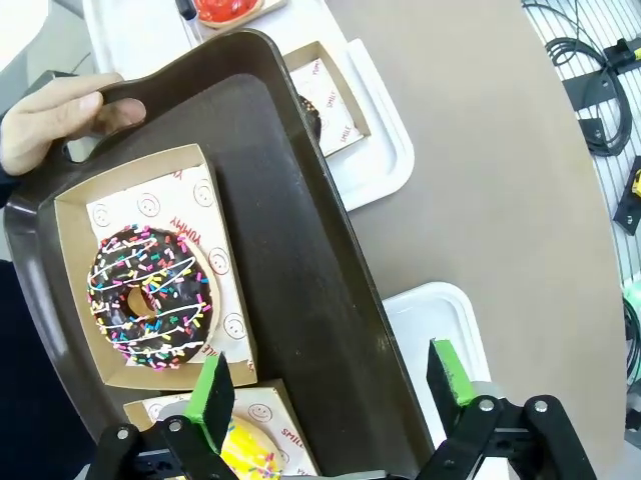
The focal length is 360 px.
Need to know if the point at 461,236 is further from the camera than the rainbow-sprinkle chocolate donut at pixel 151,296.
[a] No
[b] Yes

b

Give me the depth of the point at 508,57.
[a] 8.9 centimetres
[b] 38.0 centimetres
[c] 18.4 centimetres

b

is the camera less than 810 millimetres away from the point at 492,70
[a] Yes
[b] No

a

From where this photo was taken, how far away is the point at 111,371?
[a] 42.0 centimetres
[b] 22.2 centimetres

b

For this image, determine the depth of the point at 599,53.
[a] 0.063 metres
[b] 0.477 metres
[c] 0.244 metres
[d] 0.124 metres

b

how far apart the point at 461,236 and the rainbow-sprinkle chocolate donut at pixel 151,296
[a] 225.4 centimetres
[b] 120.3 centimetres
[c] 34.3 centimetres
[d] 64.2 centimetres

c

